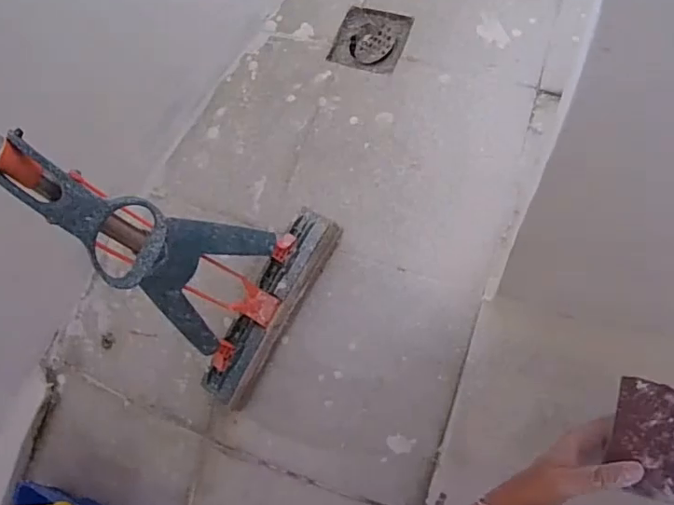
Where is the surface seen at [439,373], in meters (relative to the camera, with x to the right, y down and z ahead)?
(0.124, 0.154, 0.703)

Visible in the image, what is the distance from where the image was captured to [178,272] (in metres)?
0.581

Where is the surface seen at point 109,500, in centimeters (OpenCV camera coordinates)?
(-37.1, 38.3, 78.3)

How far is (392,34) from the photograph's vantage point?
835mm

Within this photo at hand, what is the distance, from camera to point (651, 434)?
1.208 ft

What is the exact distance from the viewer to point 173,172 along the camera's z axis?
0.890 metres

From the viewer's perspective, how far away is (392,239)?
0.759 metres

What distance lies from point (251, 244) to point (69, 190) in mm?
256

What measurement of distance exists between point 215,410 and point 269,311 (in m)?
0.174

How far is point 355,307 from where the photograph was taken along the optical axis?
746 mm

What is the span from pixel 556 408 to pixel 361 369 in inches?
9.75

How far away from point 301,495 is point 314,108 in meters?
0.542

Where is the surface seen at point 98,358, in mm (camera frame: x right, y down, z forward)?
(-379, 171, 831)

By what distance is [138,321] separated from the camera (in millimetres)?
829

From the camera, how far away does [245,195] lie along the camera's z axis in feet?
2.727

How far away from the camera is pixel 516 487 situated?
404mm
